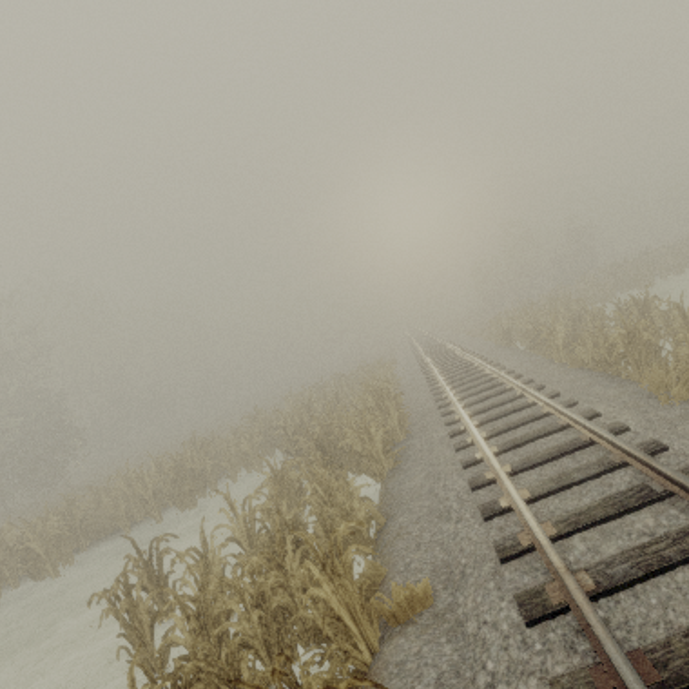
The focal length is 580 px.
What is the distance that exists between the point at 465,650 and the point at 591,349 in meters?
11.2

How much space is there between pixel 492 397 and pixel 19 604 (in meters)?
13.7

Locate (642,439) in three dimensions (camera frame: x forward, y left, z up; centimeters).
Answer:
(754, -411, -131)

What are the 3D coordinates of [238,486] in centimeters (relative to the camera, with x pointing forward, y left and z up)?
(2088, 349, -490)

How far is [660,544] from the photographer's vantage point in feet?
16.1

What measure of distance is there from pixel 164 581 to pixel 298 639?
14.9 ft

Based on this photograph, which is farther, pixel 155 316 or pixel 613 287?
pixel 155 316

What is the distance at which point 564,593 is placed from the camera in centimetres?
481

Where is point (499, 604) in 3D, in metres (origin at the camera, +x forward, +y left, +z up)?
(5.25, -1.44, -2.38)

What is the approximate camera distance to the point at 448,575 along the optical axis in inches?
258

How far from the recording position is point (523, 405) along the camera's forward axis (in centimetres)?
1197

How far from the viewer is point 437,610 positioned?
5.94 m

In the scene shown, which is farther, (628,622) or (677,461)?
(677,461)

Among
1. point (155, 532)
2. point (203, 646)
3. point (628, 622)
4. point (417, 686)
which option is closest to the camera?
point (628, 622)

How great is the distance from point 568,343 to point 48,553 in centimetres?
1653

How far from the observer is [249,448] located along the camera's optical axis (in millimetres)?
21493

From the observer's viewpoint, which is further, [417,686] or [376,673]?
[376,673]

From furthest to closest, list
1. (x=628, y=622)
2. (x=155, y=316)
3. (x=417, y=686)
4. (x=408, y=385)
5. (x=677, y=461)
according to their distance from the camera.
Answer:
(x=155, y=316), (x=408, y=385), (x=677, y=461), (x=417, y=686), (x=628, y=622)
